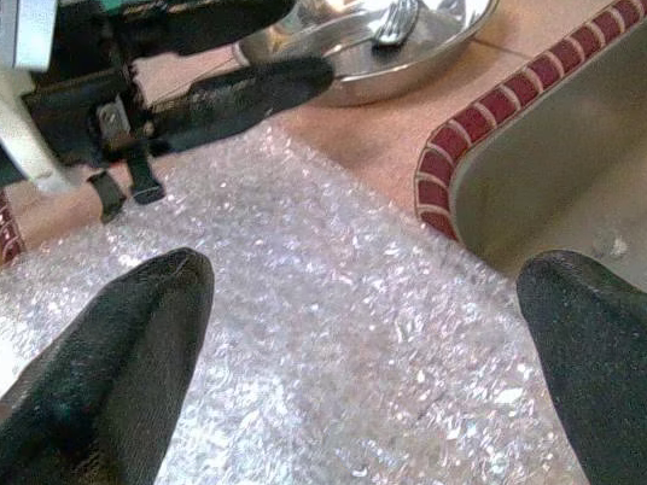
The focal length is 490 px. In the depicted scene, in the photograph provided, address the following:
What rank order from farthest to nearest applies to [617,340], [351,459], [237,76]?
[237,76] > [351,459] > [617,340]

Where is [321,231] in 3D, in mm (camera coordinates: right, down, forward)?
(-1, -4, 195)

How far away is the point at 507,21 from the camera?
309mm

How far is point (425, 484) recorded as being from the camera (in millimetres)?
123

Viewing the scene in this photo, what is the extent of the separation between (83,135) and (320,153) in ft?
0.348

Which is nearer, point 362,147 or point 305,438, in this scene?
point 305,438

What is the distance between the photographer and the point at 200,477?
14.1cm

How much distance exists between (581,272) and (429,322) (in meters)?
0.072

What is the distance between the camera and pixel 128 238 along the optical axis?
22.5cm

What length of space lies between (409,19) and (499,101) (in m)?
0.110

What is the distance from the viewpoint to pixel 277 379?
0.154 meters

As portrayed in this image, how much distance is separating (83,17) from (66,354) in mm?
161

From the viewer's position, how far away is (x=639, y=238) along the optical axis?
357 mm

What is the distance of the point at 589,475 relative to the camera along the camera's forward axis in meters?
0.078

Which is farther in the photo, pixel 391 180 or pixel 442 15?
pixel 442 15

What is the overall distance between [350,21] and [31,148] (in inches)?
10.36

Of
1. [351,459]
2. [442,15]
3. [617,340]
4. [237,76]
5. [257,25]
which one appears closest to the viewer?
[617,340]

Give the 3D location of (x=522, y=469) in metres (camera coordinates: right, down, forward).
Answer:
(0.049, 0.056, 0.120)

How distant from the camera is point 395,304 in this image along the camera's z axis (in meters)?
0.162

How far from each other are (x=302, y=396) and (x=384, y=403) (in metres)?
0.025

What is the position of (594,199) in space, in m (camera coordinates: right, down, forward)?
(0.204, -0.032, 0.364)

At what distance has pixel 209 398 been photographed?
156mm

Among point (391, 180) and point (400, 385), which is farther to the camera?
point (391, 180)
